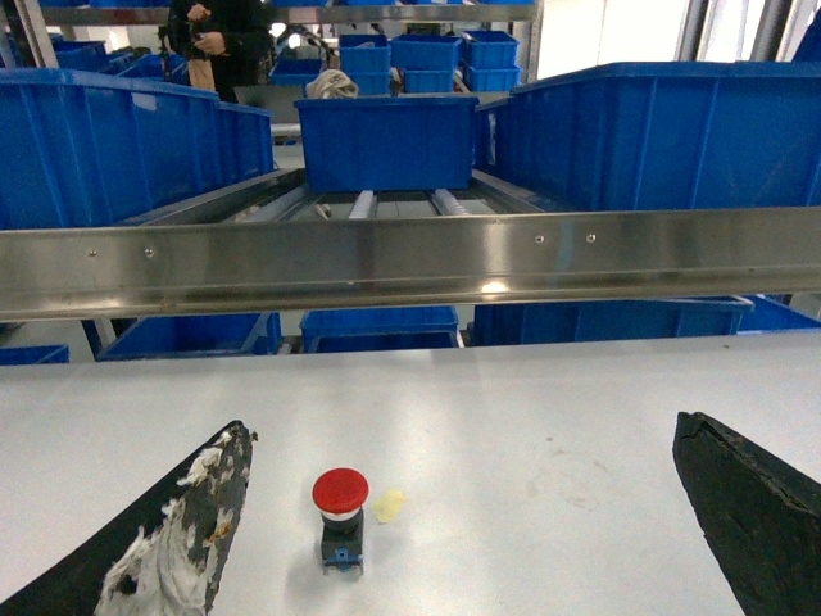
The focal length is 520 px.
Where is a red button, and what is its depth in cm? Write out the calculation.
Location: (340, 490)
Edges: (313, 491), (368, 491)
Span in the image = 368 − 313 = 55 px
True span ≈ 3.7 cm
Depth = focal length × true span / span in the image = 520 × 3.7 / 55 = 35.0 cm
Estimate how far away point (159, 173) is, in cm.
71.1
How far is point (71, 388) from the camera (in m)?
0.572
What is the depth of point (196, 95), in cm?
81.0
